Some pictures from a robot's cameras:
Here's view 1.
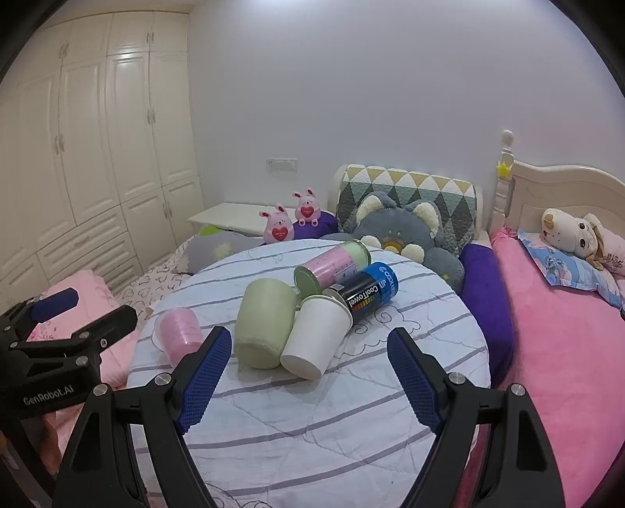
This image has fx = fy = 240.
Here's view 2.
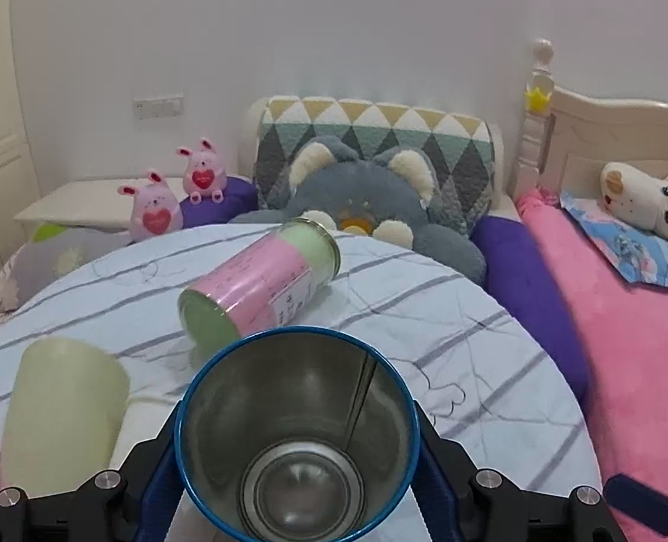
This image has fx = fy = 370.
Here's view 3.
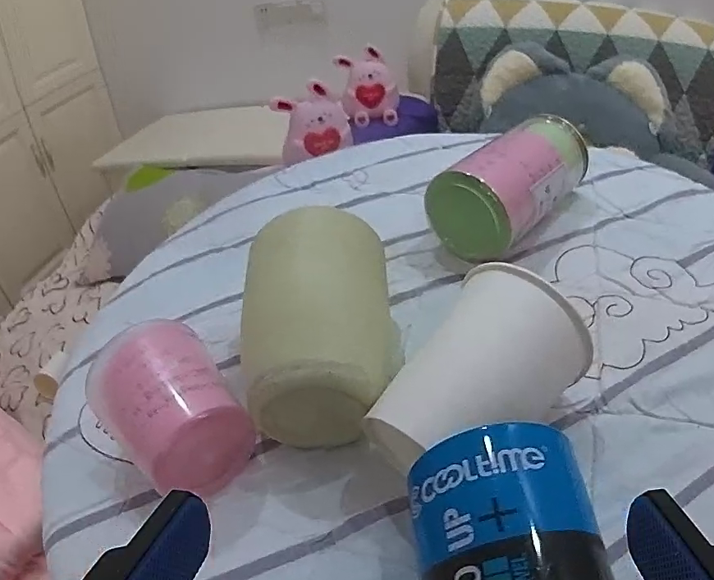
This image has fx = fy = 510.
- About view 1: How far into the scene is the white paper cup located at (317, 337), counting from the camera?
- It's roughly 264mm from the lens.
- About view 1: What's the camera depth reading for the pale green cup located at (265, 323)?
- Approximately 277mm.
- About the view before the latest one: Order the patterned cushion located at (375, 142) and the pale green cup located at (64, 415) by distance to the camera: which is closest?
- Looks like the pale green cup.
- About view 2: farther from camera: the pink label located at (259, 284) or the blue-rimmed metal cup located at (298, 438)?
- That's the pink label.
